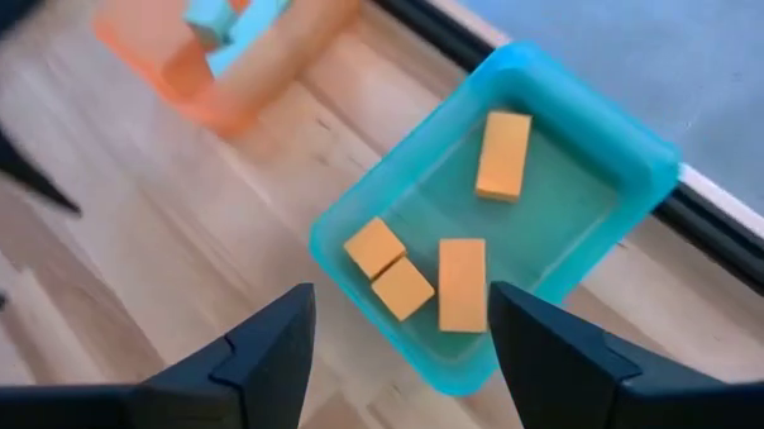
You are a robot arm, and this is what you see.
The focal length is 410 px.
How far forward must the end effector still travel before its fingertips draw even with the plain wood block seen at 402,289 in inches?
Around 5.5 in to go.
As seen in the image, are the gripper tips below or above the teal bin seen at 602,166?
The gripper tips appear below the teal bin seen at 602,166 in the image.
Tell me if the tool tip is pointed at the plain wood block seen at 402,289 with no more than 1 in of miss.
no
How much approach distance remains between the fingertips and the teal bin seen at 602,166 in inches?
Around 7.1 in forward.
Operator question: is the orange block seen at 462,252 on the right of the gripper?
yes
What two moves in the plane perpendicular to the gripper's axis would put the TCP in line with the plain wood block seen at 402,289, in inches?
You'd move 0.5 in to the right and 2.9 in down.
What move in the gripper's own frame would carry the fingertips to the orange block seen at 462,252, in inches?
Using the gripper's own axes, the move from the fingertips to the orange block seen at 462,252 is 2.1 in to the right, 2.2 in down and 6.3 in forward.
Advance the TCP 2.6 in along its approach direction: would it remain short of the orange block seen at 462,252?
yes
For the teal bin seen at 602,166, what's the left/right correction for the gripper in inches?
Estimate: 5.9 in to the right.
